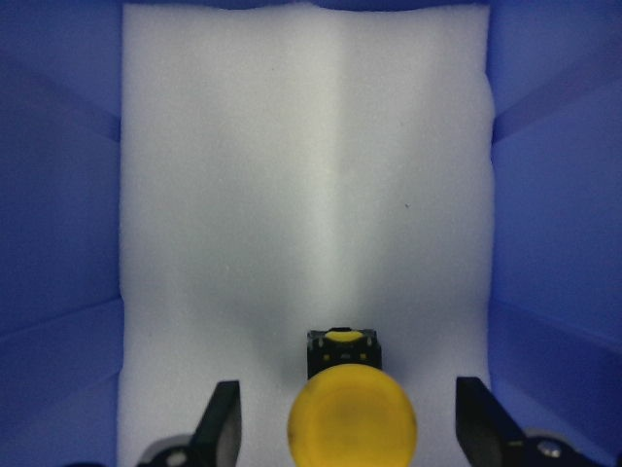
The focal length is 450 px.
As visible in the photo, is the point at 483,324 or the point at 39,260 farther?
the point at 483,324

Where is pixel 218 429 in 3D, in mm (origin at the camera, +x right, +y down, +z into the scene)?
(-25, 52, 119)

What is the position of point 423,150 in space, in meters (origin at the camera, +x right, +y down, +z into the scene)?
(0.051, -0.038, 0.209)

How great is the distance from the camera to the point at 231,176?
0.209m

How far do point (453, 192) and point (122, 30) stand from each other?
0.561 feet

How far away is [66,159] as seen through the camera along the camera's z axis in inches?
6.60

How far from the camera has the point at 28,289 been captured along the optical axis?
0.479 feet

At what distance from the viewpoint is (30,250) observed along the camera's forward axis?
147mm

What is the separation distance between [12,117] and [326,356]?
5.07 inches

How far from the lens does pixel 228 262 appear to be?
0.687ft

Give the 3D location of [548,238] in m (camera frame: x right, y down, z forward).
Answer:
(0.085, 0.002, 0.163)

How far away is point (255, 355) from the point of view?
0.209m

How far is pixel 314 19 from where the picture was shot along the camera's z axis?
210mm

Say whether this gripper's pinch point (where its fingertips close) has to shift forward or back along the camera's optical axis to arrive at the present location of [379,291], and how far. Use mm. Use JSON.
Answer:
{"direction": "forward", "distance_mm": 49}

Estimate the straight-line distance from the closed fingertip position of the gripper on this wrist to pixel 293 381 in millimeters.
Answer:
54

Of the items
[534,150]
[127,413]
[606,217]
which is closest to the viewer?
[606,217]

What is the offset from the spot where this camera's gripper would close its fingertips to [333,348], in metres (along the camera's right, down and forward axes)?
(-0.004, -0.016, 0.004)

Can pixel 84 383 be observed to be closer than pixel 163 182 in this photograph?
Yes

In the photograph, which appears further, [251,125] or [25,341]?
[251,125]

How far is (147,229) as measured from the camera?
0.209m

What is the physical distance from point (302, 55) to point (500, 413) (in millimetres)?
167

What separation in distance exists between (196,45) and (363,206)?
0.108 meters

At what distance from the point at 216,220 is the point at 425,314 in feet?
0.347

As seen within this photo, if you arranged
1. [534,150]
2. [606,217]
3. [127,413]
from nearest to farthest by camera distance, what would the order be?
[606,217], [534,150], [127,413]

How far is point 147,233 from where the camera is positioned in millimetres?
209

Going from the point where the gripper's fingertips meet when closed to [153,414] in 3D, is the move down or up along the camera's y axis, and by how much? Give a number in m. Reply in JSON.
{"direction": "down", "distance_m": 0.026}

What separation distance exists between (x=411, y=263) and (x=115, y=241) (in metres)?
0.136
